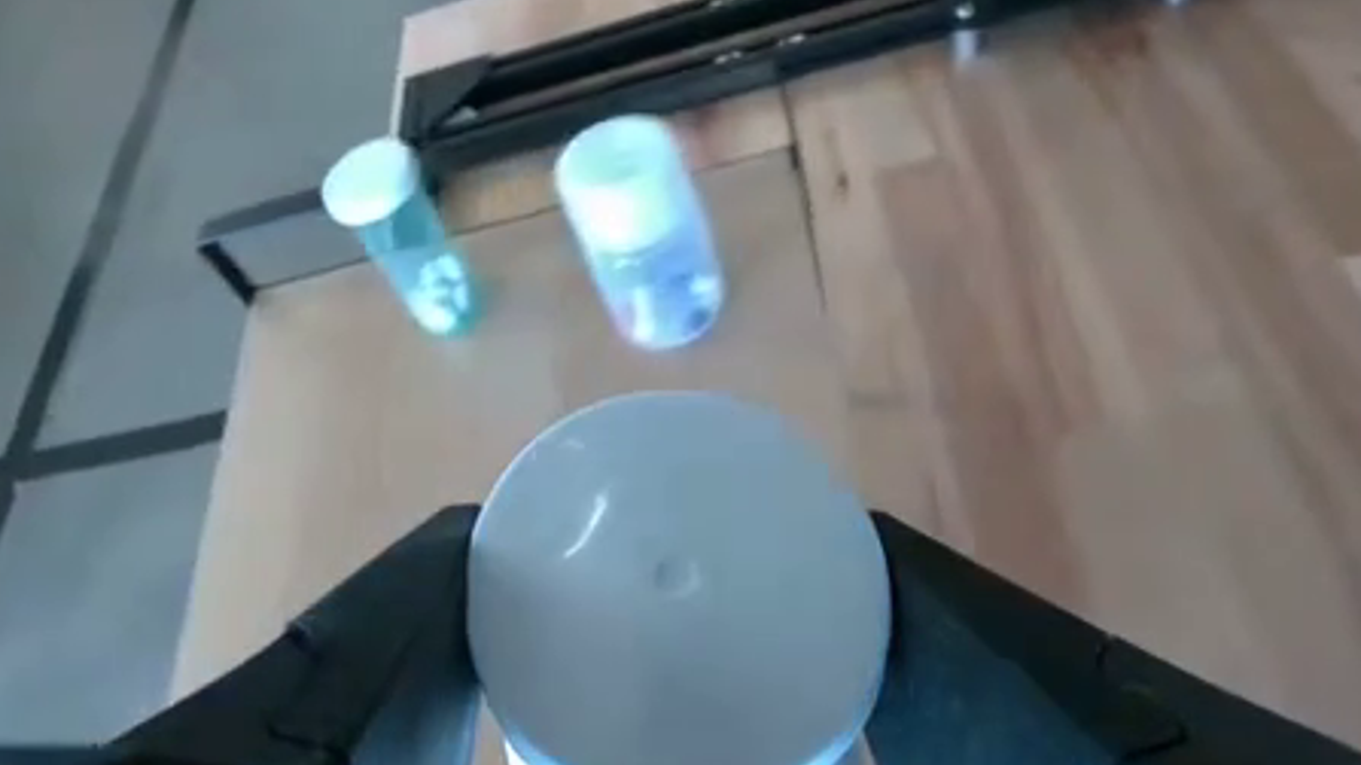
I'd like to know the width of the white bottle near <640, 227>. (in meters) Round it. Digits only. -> 0.03
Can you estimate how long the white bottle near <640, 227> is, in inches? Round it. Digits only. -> 3
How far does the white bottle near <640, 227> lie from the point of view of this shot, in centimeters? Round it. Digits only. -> 25
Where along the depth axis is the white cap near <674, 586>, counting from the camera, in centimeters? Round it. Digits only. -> 9
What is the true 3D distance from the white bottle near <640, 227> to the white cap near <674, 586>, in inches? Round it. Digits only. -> 7
